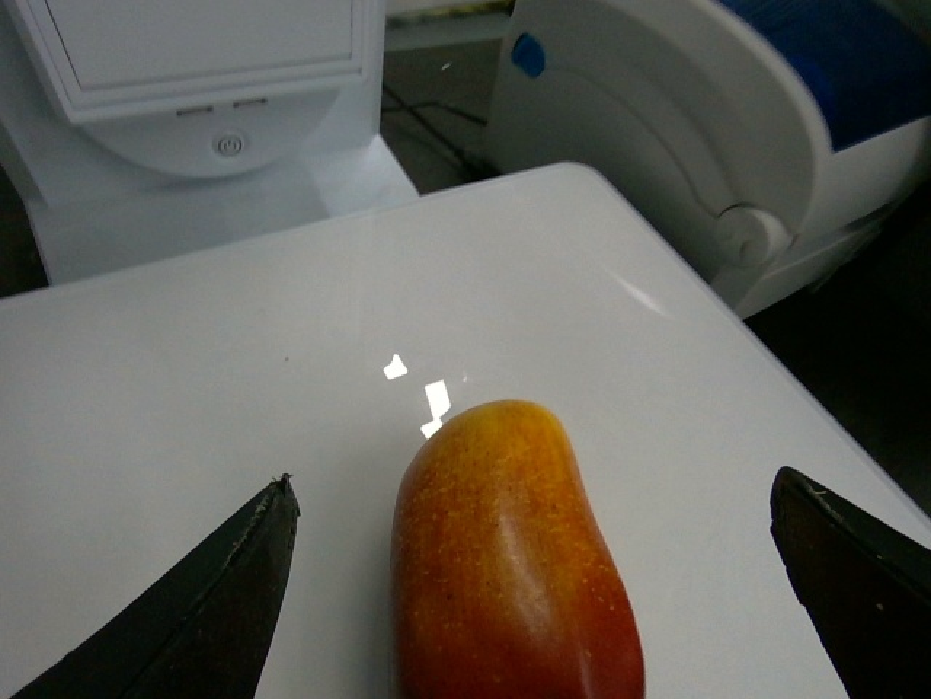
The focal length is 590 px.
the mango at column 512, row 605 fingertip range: 4.4 cm
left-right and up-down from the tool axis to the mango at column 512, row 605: left: 0.1 cm; down: 4.3 cm
